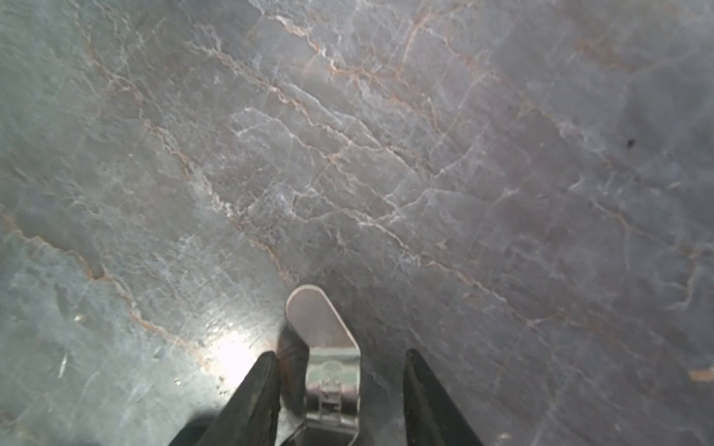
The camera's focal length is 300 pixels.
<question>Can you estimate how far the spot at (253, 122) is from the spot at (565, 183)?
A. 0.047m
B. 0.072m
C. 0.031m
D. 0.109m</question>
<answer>D. 0.109m</answer>
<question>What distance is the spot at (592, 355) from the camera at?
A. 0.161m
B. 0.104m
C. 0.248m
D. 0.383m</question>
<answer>B. 0.104m</answer>
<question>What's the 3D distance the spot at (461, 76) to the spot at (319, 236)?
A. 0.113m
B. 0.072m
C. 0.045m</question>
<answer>B. 0.072m</answer>
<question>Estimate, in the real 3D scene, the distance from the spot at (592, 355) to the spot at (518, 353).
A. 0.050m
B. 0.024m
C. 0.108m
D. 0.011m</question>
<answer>B. 0.024m</answer>
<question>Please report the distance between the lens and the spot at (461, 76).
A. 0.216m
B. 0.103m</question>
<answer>B. 0.103m</answer>
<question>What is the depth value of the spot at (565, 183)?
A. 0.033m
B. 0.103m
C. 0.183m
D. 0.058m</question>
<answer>B. 0.103m</answer>
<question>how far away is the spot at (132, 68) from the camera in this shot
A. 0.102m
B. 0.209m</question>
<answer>A. 0.102m</answer>
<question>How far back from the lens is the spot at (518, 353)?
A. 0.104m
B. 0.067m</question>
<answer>A. 0.104m</answer>
